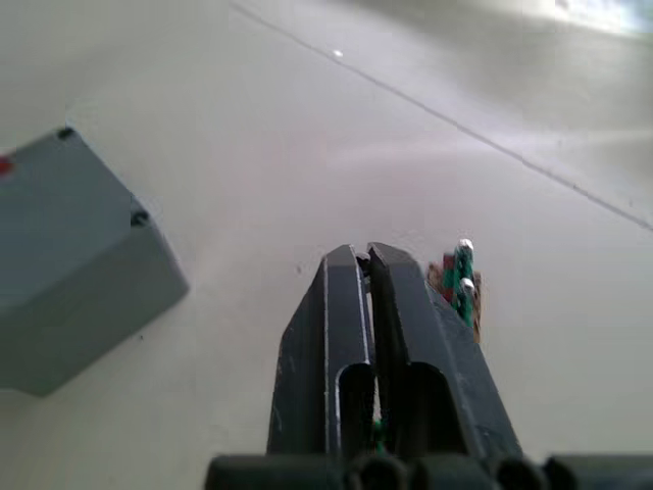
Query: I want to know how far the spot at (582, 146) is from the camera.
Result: 25.0 cm
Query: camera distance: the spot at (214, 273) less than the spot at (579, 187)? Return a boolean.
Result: true
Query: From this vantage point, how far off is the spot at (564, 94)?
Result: 28.1 cm
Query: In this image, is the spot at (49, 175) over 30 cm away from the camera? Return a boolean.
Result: false
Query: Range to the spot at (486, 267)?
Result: 19.4 cm
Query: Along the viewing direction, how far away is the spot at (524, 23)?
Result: 33.3 cm
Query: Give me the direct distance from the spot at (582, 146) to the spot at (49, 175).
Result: 29.3 cm
